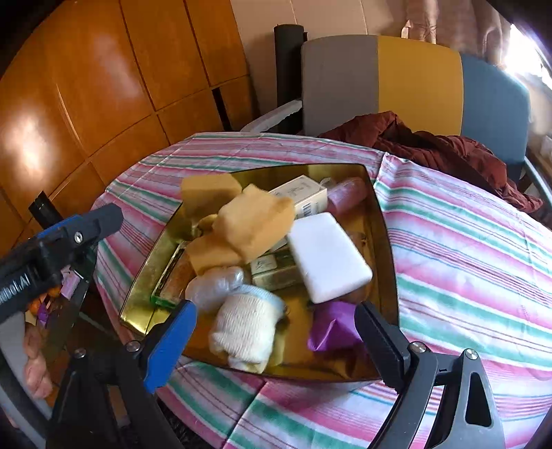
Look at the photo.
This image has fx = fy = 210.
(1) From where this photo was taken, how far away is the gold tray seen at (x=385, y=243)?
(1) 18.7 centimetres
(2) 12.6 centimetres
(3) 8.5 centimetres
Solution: 1
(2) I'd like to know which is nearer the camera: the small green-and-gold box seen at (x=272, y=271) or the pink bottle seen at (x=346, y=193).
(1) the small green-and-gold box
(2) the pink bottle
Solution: 1
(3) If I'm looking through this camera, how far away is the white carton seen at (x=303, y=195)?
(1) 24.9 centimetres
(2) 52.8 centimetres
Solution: 1
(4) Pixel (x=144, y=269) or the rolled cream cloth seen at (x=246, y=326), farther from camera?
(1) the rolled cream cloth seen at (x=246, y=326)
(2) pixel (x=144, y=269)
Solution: 2
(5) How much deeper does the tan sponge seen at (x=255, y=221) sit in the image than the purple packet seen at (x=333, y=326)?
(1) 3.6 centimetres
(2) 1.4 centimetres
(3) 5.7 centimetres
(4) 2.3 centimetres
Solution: 1
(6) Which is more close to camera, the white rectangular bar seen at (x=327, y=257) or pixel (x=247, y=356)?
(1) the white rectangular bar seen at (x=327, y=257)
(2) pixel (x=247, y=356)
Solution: 2
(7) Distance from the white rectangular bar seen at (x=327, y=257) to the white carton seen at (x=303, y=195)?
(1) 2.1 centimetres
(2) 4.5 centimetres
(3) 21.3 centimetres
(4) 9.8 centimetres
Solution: 4
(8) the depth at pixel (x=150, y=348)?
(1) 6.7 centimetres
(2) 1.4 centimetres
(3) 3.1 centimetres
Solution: 1
